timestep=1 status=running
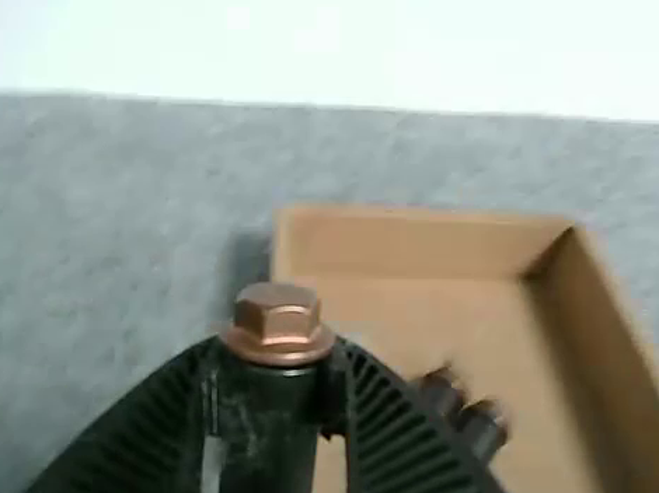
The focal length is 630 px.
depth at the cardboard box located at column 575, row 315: 32 centimeters
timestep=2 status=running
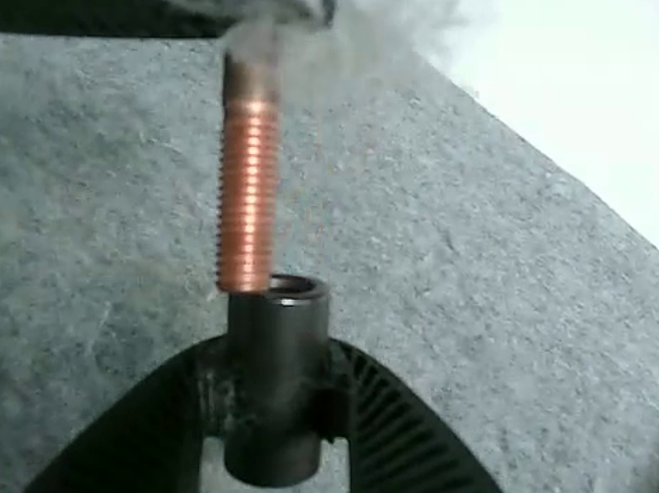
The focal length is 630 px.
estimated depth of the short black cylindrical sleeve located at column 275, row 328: 11 centimeters
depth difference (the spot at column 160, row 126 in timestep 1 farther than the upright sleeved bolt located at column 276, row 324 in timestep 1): 32 centimeters
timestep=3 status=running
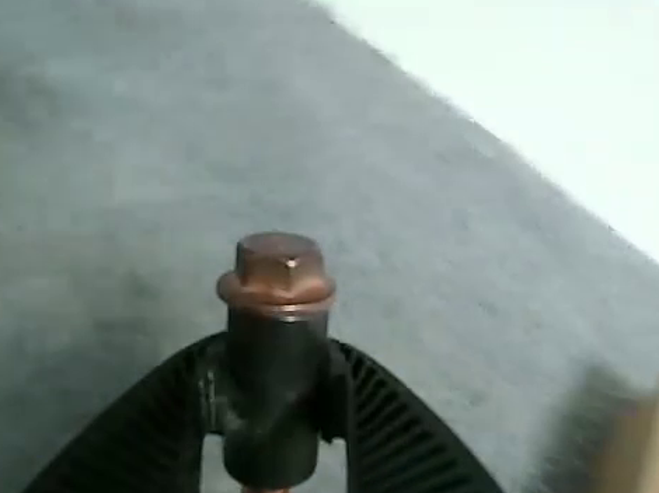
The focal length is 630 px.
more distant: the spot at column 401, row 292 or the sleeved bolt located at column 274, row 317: the spot at column 401, row 292
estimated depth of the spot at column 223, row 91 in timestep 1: 47 centimeters
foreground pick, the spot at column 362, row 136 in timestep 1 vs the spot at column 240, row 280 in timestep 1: the spot at column 240, row 280 in timestep 1
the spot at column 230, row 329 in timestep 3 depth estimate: 12 centimeters
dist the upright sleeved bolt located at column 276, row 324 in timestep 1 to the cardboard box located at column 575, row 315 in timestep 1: 24 centimeters
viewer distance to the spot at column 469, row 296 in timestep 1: 33 centimeters
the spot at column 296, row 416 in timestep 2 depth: 11 centimeters
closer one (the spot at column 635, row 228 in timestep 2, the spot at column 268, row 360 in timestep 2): the spot at column 268, row 360 in timestep 2
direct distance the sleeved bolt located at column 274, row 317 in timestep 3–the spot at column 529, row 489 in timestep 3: 19 centimeters
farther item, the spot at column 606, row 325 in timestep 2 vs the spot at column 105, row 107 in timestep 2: the spot at column 606, row 325 in timestep 2
